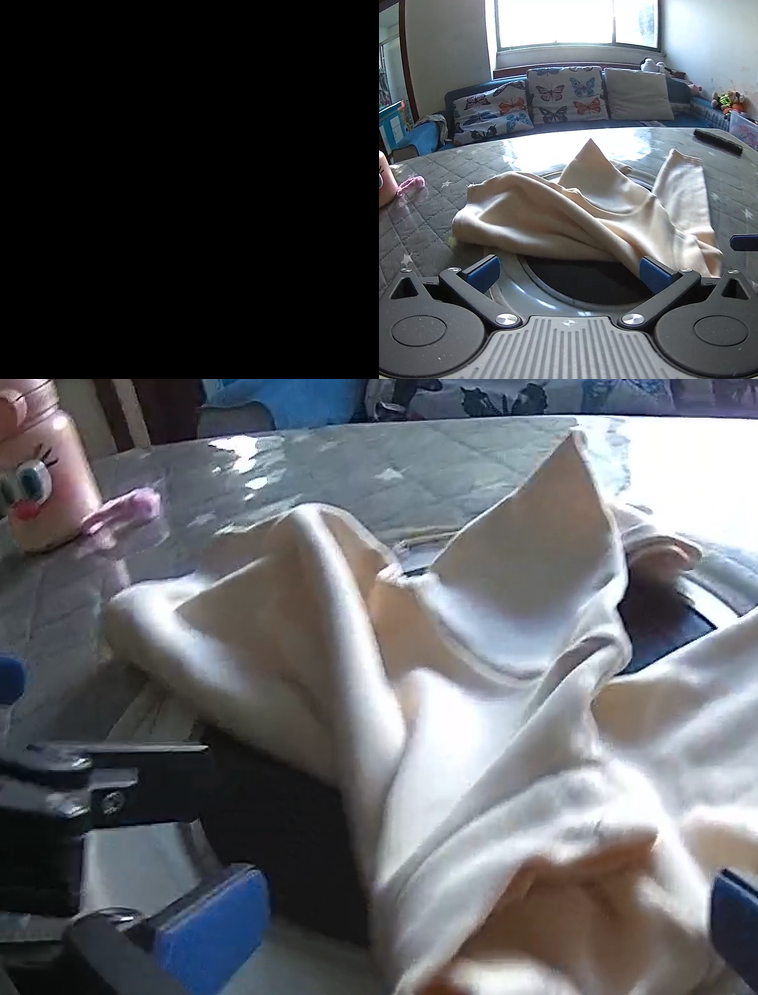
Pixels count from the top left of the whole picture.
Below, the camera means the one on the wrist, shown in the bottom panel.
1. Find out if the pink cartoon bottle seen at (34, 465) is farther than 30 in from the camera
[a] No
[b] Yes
[a]
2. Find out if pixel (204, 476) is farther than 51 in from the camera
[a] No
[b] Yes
[a]
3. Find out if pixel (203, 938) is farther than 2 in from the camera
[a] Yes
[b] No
[a]
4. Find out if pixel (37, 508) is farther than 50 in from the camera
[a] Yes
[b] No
[b]
